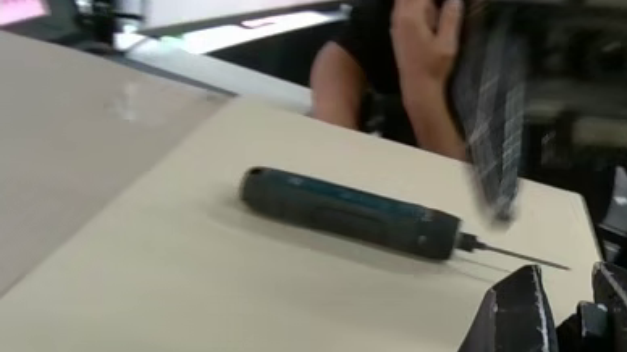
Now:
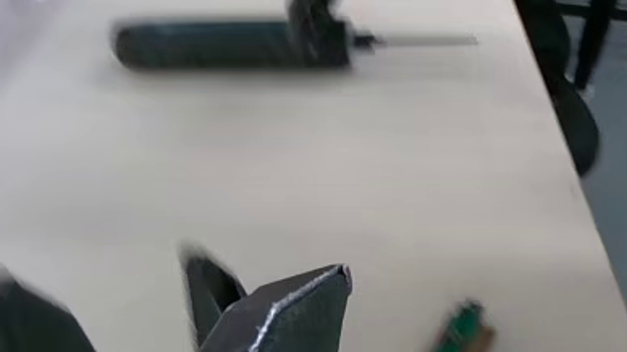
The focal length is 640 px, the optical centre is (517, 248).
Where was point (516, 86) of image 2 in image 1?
hidden
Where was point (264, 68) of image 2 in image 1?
[371, 242]
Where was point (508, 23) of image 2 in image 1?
[590, 256]
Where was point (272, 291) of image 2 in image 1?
on the gripper
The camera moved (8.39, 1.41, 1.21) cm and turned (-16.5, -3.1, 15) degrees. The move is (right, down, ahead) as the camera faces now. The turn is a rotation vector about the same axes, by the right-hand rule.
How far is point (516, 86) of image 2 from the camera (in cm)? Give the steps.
Match in image 1: hidden, so can't triangulate
Estimated depth ≈ 47.7 cm
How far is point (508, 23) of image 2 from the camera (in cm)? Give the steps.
Match in image 1: (590, 256)
Lens distortion: small
Without the rotation = (590, 256) rotated by (16.5, 3.1, -15) degrees = (604, 43)
Disparity in x = 604 - 508 = 96 px
Pixels from centre = 604 - 517 = 87 px
Depth = (focal length * move right - pixels from centre * move ahead) / disparity = (640 * 8.39 - 87 * 1.21) / 96 = (5369.6 - 105.27) / 96 = 5264.33 / 96 = 54.8 cm
